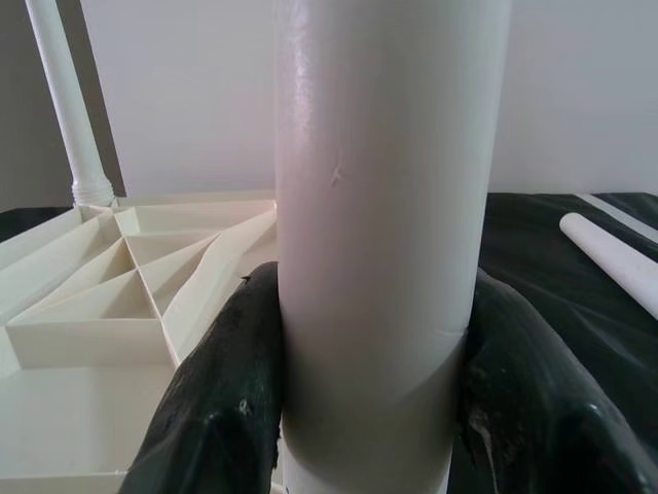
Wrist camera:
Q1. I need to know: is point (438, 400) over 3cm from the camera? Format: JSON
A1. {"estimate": true}

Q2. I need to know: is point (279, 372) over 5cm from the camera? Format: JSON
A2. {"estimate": true}

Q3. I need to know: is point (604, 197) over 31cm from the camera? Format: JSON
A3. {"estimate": true}

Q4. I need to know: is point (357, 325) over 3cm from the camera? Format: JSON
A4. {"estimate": true}

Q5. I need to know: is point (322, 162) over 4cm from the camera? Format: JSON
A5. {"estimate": true}

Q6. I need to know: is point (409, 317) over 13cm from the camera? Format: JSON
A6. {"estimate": false}

